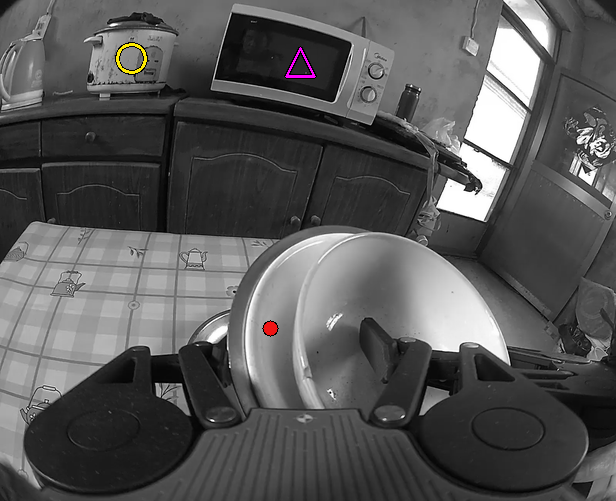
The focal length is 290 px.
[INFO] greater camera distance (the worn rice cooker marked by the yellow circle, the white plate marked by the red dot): the worn rice cooker
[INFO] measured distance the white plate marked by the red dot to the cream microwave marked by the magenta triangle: 73.3 centimeters
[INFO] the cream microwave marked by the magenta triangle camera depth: 60.2 centimeters
